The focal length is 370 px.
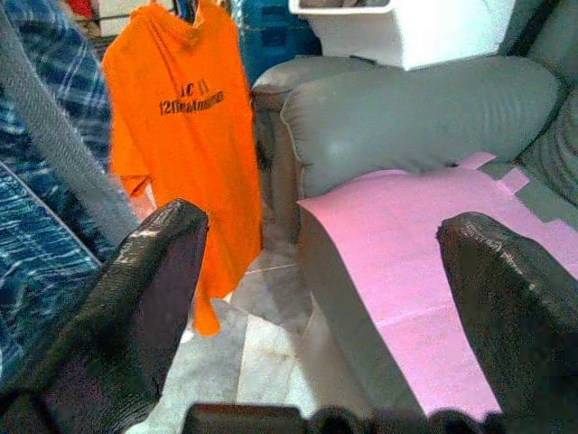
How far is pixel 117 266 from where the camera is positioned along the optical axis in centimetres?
6.7

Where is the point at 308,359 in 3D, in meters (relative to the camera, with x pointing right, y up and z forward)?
(0.048, -0.357, 0.894)

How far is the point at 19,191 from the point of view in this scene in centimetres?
15.1

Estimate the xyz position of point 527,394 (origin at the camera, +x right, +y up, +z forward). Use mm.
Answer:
(44, -34, 68)

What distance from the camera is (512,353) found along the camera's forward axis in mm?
73

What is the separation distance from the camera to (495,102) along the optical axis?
73.8cm

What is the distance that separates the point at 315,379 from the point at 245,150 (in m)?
0.561

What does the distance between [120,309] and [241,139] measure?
2.710 ft

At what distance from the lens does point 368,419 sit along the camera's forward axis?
2.21 inches

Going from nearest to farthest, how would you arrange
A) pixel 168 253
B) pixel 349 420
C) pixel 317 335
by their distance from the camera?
pixel 349 420
pixel 168 253
pixel 317 335

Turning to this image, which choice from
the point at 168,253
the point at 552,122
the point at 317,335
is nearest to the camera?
the point at 168,253

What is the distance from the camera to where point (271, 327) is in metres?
0.969

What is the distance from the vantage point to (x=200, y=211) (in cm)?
10.1

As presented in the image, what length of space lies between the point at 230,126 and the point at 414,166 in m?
0.392

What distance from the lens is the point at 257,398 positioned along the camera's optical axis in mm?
831

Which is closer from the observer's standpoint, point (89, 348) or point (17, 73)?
point (89, 348)

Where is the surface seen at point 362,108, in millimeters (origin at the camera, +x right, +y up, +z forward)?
(135, 187, 675)

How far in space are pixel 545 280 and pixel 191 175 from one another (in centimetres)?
67.1

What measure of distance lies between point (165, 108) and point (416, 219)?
0.449m

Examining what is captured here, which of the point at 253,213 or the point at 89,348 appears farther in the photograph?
the point at 253,213

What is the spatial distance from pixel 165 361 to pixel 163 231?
0.027m

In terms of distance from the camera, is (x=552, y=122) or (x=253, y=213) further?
(x=253, y=213)

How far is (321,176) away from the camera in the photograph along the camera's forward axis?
2.150 feet
